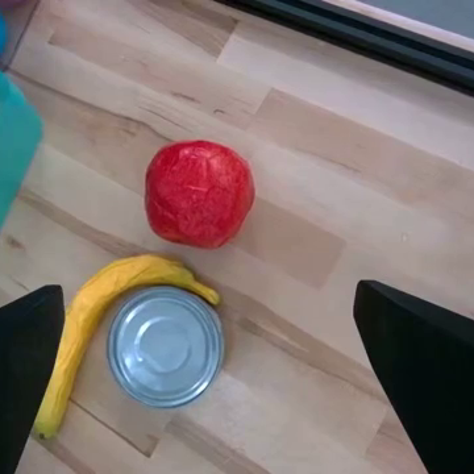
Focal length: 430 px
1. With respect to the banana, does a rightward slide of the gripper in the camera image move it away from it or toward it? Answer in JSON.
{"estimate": "away from it"}
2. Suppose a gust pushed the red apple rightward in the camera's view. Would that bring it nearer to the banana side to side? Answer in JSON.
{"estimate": "no"}
